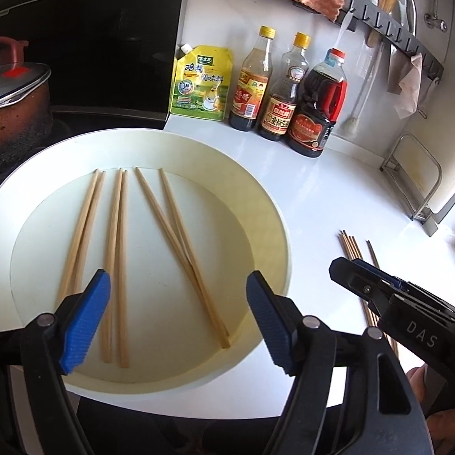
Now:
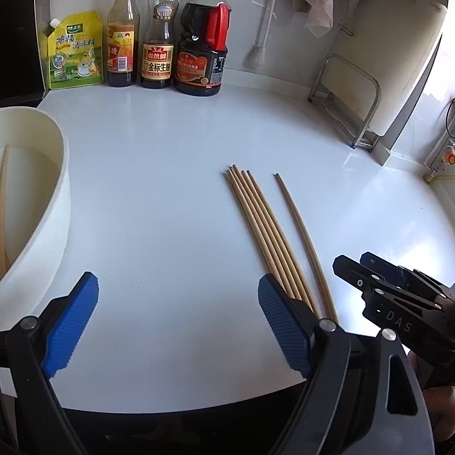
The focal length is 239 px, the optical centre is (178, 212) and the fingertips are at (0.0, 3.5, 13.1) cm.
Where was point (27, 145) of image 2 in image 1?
[188, 176]
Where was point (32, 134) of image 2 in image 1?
[201, 168]
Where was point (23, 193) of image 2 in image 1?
[200, 226]
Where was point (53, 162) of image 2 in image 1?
[222, 202]
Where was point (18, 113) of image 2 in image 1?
[189, 144]
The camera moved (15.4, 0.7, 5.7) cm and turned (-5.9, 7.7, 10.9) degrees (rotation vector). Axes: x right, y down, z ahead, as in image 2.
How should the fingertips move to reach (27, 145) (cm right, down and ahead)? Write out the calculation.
Match in image 1: (188, 176)
Lens distortion: too large to triangulate
Depth by eye ~ 25.4 cm
Right of the camera ~ -19.5 cm
Down from the camera ~ -8.7 cm
Offset = (right, down, depth) - fingertips = (-19.5, -8.7, 25.4) - (0.0, 3.5, 13.1) = (-19.5, -12.2, 12.3) cm
Between the fingers? no
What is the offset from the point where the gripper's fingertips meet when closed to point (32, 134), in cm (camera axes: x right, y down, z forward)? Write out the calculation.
Match in image 1: (201, 168)
Lens distortion: too large to triangulate
Depth by eye ~ 24.1 cm
Right of the camera ~ -17.9 cm
Down from the camera ~ -9.6 cm
Offset = (right, down, depth) - fingertips = (-17.9, -9.6, 24.1) - (0.0, 3.5, 13.1) = (-17.9, -13.1, 11.0) cm
Between the fingers? no
